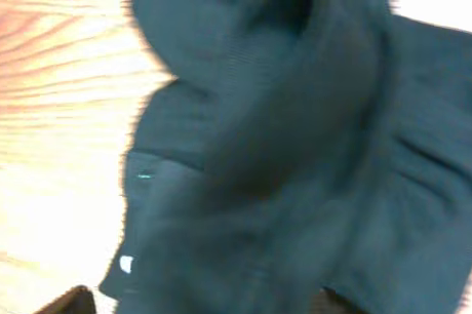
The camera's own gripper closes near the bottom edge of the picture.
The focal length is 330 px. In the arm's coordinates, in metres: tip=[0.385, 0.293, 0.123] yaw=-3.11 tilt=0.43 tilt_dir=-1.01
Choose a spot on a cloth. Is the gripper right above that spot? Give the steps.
Cloth: at (330, 133)
Going straight down, the gripper lands at: (239, 236)
Offset right in the picture ≈ 0.048 m
Offset up in the picture ≈ 0.056 m
Picture right, in the arm's axes = (cos(yaw), sin(yaw)) = (cos(-3.11), sin(-3.11)) = (-1.000, -0.032)
Picture up, in the arm's axes = (-sin(yaw), cos(yaw)) = (0.032, -1.000)
Move = offset right * picture right + offset up * picture up = 0.048 * (-1.000, -0.032) + 0.056 * (0.032, -1.000) = (-0.046, -0.058) m
Goal = tip + move = (0.385, 0.293) + (-0.046, -0.058) = (0.339, 0.235) m
Length of the move = sqrt((-0.046)^2 + (-0.058)^2) = 0.074 m
Lined up (within 0.02 m)? 0.074 >= 0.02, so no
